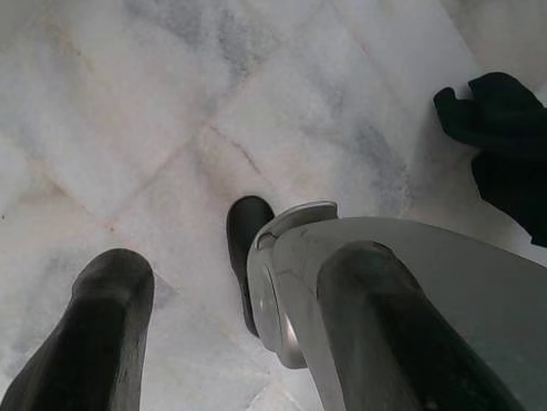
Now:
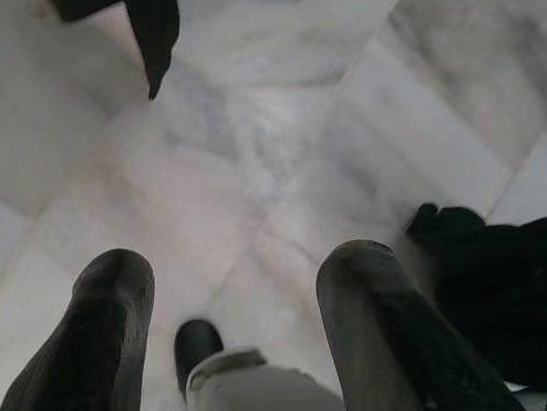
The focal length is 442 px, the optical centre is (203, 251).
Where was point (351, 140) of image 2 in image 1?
[329, 44]
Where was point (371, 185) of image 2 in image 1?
[339, 99]
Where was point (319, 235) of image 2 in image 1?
[268, 143]
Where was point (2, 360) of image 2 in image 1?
out of view
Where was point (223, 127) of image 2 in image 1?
[188, 5]
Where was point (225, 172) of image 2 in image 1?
[181, 56]
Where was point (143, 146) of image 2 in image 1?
[98, 12]
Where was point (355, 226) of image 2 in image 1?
[310, 141]
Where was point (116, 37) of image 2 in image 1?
out of view
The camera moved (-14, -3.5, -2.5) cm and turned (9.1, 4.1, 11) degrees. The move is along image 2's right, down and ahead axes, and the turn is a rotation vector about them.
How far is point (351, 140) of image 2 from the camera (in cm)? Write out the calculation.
Same point in image 1: (329, 44)
Lens distortion: small
With the camera's turn undone = (329, 44) rotated by (-9.1, -4.1, -11) degrees = (257, 111)
Shift in x = 257 - 351 = -94 px
Pixels from centre = 257 - 203 = 54 px
Depth = (focal length · move right - pixels from centre · move ahead) / shift = (442 · (-14) - 54 · (-2.5)) / (-94) = (-6188 - (-135)) / (-94) = -6053 / (-94) = 64.4 cm
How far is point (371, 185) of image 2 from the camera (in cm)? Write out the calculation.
Same point in image 1: (339, 99)
Lens distortion: small
With the camera's turn undone = (339, 99) rotated by (-9.1, -4.1, -11) degrees = (277, 157)
Shift in x = 277 - 371 = -94 px
Pixels from centre = 277 - 203 = 74 px
Depth = (focal length · move right - pixels from centre · move ahead) / shift = (442 · (-14) - 74 · (-2.5)) / (-94) = (-6188 - (-185)) / (-94) = -6003 / (-94) = 63.9 cm
